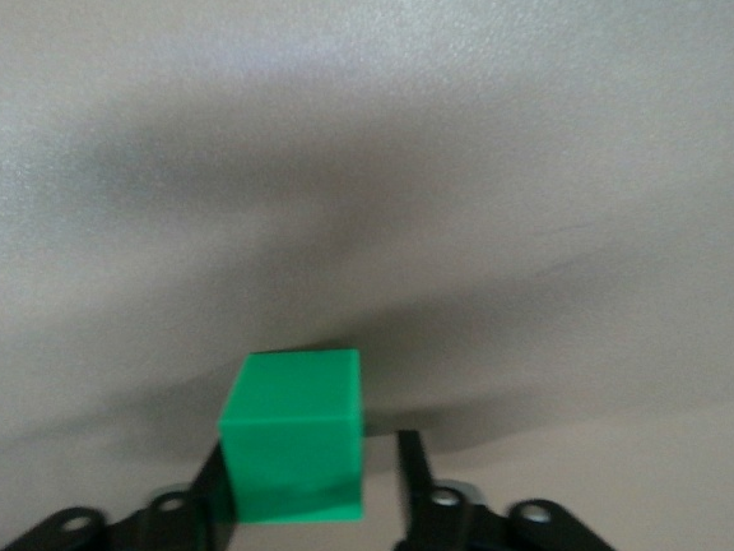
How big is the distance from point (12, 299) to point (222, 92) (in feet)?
0.303

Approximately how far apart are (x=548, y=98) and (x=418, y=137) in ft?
0.113

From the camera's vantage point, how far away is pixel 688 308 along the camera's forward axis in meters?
0.149

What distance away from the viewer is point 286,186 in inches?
5.34

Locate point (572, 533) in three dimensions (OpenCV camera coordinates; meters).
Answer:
(0.042, 0.052, 0.101)

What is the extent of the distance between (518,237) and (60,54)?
0.131m

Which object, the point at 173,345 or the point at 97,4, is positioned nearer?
the point at 97,4

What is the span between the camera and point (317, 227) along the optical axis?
14.0 cm

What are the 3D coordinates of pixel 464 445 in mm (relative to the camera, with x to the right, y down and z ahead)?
(33, 58, 167)

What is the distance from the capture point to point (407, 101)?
0.420 feet

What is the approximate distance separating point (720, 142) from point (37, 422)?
0.225 metres

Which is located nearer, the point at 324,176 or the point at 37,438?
the point at 324,176

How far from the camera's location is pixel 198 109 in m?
0.128

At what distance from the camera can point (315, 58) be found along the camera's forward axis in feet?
0.407

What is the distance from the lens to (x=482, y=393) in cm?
16.0

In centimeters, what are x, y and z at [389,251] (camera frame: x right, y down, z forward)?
(0.6, -0.7, 14.3)

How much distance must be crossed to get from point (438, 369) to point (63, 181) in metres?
0.123

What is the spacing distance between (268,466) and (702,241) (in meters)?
0.135

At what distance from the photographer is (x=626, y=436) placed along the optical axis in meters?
0.166

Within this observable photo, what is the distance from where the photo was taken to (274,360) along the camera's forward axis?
149 millimetres

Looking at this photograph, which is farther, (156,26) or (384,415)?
(384,415)
